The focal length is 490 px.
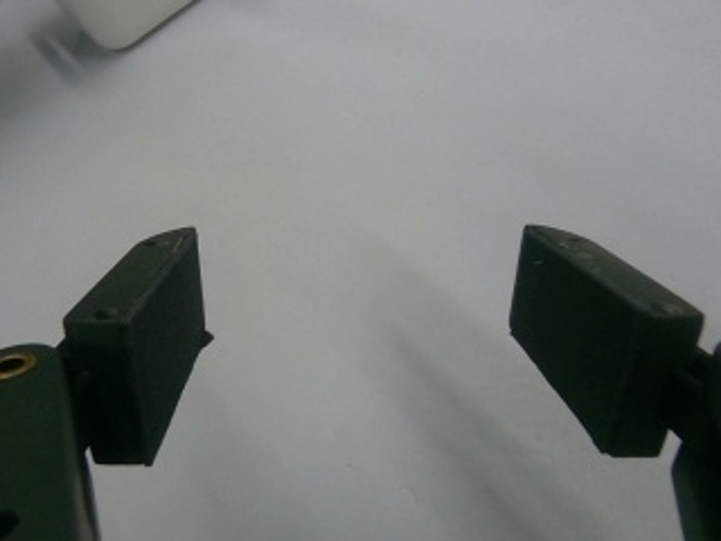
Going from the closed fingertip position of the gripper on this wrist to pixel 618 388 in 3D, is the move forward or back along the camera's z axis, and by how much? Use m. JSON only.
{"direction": "back", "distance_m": 0.034}

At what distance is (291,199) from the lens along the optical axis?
211 millimetres

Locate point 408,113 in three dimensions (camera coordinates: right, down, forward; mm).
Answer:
(21, -71, 223)

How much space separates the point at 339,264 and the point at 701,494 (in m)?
0.13

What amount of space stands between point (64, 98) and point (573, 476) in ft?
1.16

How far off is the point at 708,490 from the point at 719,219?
0.12 meters

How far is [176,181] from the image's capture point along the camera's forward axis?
0.24 m

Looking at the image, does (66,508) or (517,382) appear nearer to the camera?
(66,508)

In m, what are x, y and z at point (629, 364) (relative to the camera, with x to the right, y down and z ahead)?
(0.040, 0.014, 0.077)

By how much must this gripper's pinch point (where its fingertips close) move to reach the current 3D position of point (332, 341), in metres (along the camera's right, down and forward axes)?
(-0.010, 0.016, 0.057)

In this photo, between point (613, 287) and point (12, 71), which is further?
point (12, 71)

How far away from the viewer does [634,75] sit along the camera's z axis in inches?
8.00

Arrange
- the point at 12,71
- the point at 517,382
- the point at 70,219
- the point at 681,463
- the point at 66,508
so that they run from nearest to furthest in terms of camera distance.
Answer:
the point at 66,508, the point at 681,463, the point at 517,382, the point at 70,219, the point at 12,71

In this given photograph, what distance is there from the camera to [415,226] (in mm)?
188

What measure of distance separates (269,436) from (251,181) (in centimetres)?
11.8

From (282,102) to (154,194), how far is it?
3.17 inches

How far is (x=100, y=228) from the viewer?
23.3 cm

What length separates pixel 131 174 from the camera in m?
0.25

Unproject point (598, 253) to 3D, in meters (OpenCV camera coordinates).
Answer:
(0.044, -0.003, 0.094)

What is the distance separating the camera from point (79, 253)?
0.23 m

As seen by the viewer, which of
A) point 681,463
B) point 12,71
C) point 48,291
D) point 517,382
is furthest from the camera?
point 12,71

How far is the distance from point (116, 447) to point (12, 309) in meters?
0.19

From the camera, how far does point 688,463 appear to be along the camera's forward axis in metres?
0.07

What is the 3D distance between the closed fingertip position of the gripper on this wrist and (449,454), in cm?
5.8

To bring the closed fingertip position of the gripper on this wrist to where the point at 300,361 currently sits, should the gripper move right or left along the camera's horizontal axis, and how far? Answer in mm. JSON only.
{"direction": "left", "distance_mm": 21}

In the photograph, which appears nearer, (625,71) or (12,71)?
(625,71)

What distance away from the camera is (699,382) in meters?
0.07
